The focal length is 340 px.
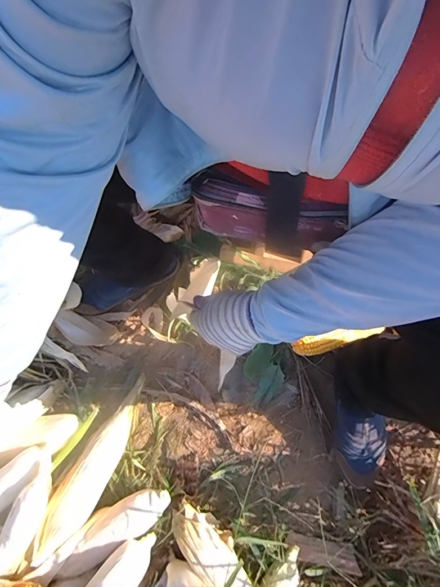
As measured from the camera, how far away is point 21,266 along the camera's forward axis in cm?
26.5

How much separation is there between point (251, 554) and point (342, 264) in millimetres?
530

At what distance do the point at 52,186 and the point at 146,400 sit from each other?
1.642 ft

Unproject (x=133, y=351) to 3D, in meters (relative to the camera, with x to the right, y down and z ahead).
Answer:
(-0.170, 0.115, 0.666)

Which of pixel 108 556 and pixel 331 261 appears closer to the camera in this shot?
pixel 331 261

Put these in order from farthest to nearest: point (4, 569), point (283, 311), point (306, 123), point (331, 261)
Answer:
point (4, 569) → point (283, 311) → point (331, 261) → point (306, 123)

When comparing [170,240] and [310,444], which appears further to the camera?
[170,240]

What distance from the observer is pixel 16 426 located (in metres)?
0.571

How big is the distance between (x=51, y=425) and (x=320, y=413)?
1.587 ft

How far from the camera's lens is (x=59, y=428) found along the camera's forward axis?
59.5cm

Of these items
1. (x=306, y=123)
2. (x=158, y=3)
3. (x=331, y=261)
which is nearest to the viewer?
(x=158, y=3)

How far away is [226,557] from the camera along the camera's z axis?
0.525 metres

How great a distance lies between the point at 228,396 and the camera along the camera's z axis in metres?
0.643

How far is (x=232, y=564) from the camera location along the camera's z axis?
20.67 inches

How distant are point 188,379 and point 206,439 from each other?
113 mm

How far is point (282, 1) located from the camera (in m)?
0.137

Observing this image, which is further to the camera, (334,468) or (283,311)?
(334,468)

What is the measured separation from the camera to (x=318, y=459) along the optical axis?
1.963 ft

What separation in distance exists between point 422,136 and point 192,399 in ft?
1.895

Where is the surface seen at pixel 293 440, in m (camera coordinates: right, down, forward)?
(0.135, 0.267, 0.617)

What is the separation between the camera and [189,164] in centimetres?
29.2

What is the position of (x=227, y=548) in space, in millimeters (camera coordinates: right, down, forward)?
(11, 402, 533)

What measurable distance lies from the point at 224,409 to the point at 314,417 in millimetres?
167
